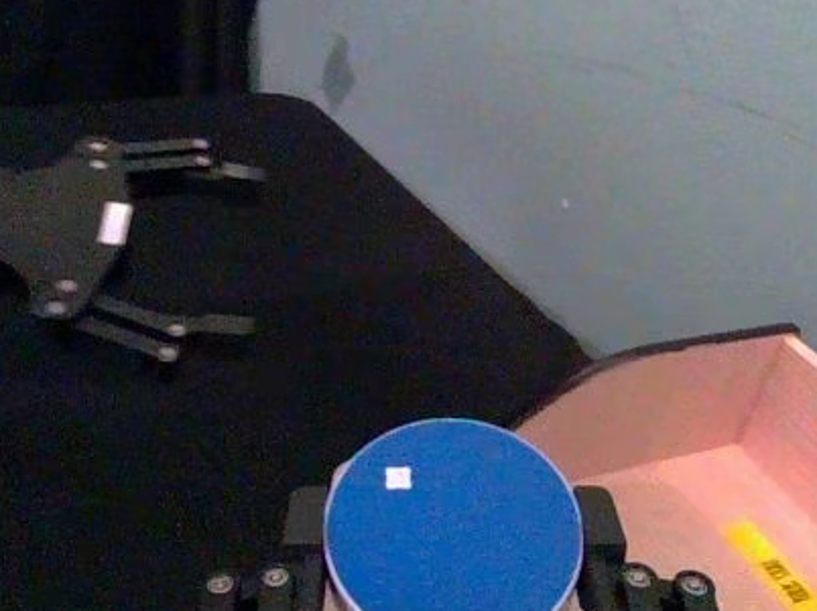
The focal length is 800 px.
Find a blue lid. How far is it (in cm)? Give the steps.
Location: (452, 522)
Edge pixels: (326, 534), (582, 534)
Apparent size = 582 - 326 = 256 px
Actual size ≈ 4.5 cm
Depth = focal length * actual size / apparent size = 800 * 4.5 / 256 = 14.1 cm
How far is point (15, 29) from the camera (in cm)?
80.5
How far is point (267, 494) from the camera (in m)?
0.38
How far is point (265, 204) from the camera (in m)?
0.63
